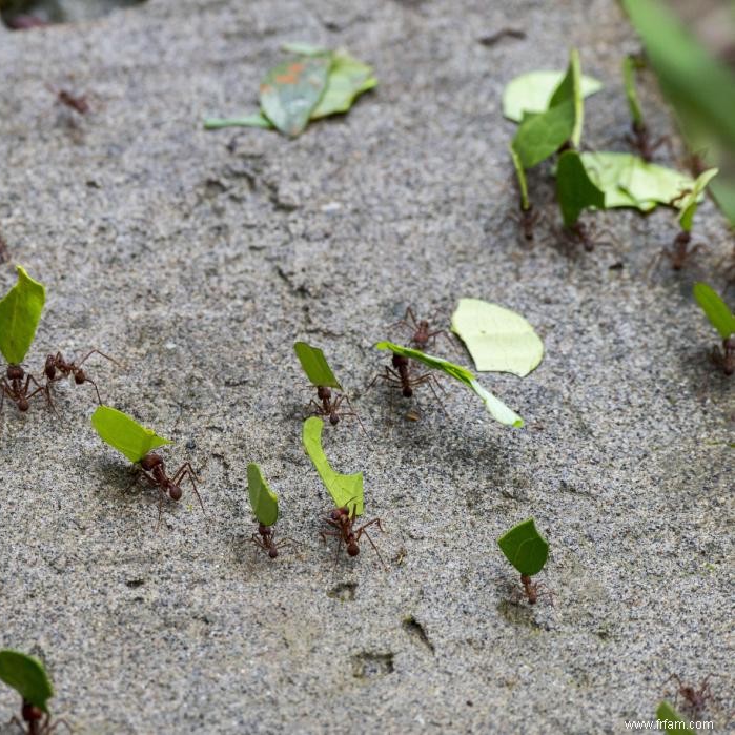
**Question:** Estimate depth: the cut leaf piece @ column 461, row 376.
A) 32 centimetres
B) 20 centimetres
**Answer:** B

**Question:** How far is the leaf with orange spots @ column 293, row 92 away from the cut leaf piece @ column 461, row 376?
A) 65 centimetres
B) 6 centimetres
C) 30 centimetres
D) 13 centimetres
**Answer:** B

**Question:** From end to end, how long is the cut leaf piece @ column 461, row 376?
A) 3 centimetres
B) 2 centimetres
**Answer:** B

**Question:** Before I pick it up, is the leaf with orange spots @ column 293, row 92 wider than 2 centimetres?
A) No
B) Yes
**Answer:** A

